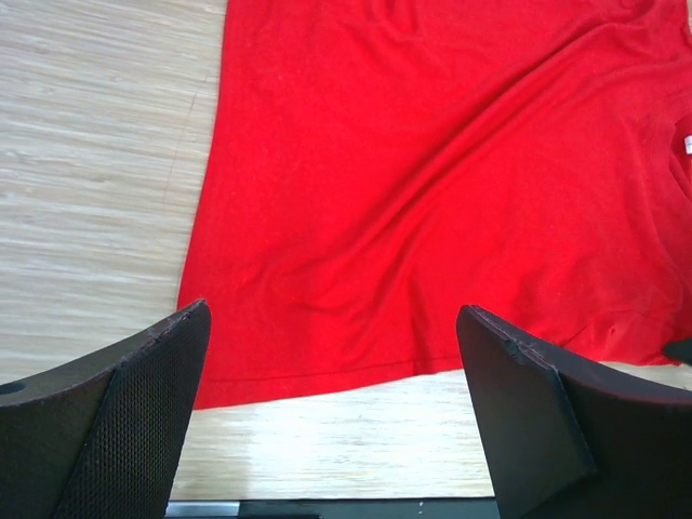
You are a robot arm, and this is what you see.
please estimate depth for the spot at (374, 244)
Report lengths in centimetres. Return JSON.
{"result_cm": 39}
Is the spot at (362, 439) or the spot at (173, 347) the nearer one? Return JSON.
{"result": "spot at (173, 347)"}
Would you say the spot at (61, 317) or the spot at (430, 303) is farther from the camera? Return JSON.
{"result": "spot at (430, 303)"}
Guess how far the spot at (65, 85) is from the lens. Report lengths in centimetres. Return JSON.
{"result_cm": 34}
